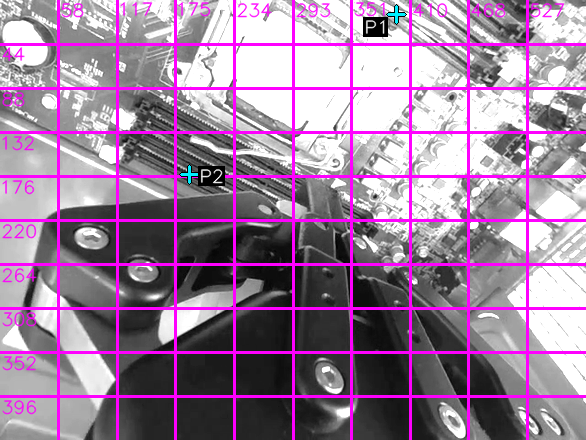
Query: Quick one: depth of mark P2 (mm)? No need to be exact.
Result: 207 mm.
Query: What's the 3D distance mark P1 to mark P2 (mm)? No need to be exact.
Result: 134 mm.
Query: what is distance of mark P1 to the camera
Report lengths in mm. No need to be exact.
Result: 167 mm.
